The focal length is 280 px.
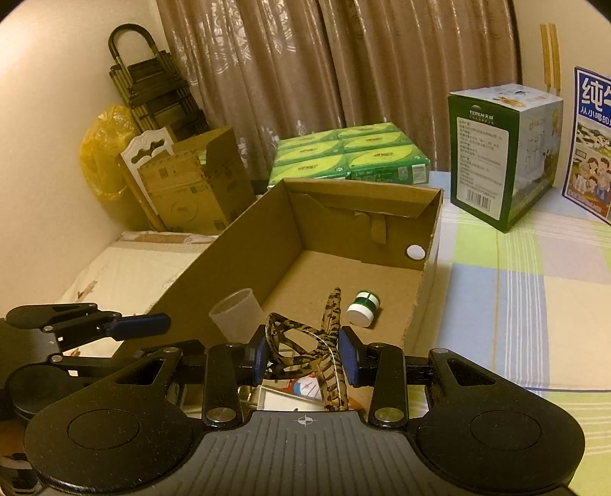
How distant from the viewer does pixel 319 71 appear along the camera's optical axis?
46.97 inches

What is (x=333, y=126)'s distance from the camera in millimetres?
1385

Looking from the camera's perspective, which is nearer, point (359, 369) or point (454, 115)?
point (359, 369)

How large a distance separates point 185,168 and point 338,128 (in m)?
0.795

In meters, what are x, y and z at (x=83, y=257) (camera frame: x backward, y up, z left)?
(-1.203, 0.035, 1.202)

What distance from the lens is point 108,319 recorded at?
0.575 ft

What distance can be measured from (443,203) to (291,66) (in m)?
1.190

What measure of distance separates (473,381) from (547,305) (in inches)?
12.88

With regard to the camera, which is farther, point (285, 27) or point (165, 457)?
point (285, 27)

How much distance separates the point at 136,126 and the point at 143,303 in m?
0.942

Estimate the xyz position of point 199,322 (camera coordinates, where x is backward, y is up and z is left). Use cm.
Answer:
(-29.0, -6.4, 11.4)

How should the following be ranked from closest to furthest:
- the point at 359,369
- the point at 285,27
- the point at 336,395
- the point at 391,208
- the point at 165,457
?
the point at 165,457 → the point at 359,369 → the point at 336,395 → the point at 391,208 → the point at 285,27

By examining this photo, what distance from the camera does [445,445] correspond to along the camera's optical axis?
4.4 centimetres

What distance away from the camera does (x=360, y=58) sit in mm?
1047

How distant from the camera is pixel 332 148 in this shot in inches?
19.69

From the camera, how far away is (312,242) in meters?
0.431

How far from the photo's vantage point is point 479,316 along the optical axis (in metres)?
0.293

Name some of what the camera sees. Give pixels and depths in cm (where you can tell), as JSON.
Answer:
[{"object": "checked tablecloth", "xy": [535, 305], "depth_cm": 27.3}, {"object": "translucent plastic cup", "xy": [237, 311]}, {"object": "small green-and-white jar", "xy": [363, 307], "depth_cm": 31.1}, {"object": "green-and-white carton", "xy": [500, 152], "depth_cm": 31.0}, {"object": "open cardboard box", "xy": [228, 267], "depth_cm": 31.8}]
